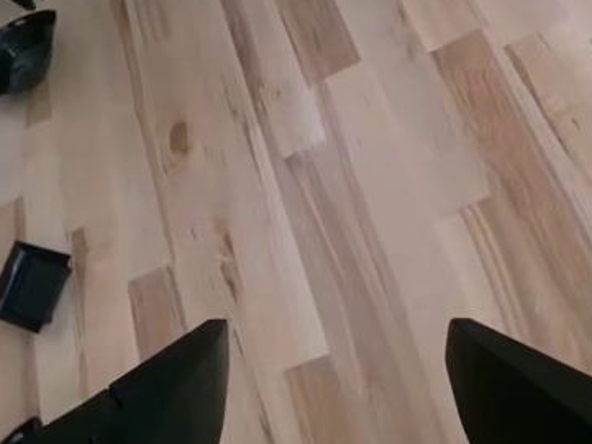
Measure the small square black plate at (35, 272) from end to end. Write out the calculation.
Physical size ~ 6.0 cm
Opposite edges: (14, 324), (44, 249)
Size in pixels = sqrt((44 - 14)**2 + (324 - 249)**2) = 81 px
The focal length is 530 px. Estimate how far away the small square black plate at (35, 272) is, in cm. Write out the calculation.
Distance from the camera = focal length * physical size / size in pixels = 530 * 6.0 / 81 = 39.3 cm
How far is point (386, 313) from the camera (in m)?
0.324
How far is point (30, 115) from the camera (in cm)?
49.4
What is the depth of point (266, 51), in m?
0.423
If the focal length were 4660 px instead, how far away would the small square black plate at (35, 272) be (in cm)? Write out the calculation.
Distance from the camera = focal length * physical size / size in pixels = 4660 * 6.0 / 81 = 345.2 cm
